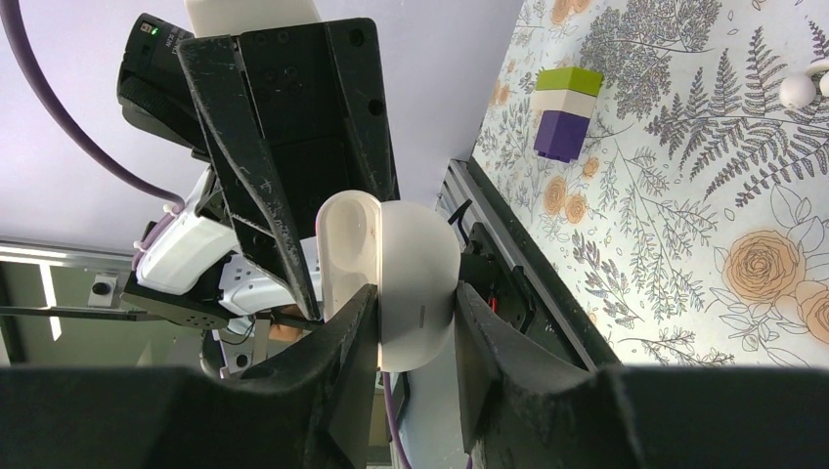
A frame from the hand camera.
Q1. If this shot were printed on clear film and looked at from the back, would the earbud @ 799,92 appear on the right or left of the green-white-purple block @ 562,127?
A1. left

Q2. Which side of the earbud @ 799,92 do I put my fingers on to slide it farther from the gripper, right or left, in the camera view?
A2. left

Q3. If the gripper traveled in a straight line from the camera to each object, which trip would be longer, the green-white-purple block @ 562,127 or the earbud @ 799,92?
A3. the green-white-purple block

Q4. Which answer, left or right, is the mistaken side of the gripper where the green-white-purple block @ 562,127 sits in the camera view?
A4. left

